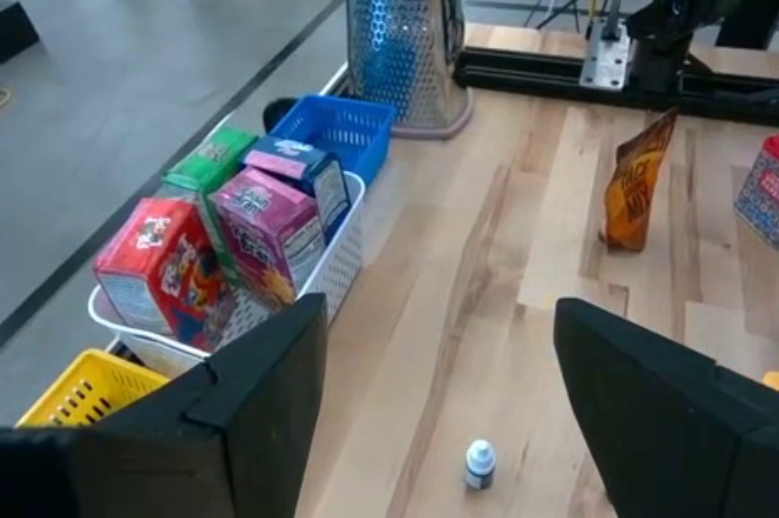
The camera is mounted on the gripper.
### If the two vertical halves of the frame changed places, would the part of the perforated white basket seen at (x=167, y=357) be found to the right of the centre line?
yes

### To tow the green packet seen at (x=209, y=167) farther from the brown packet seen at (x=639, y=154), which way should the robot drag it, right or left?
left

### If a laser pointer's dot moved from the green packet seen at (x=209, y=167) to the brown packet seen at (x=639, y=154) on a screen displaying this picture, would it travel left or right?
right

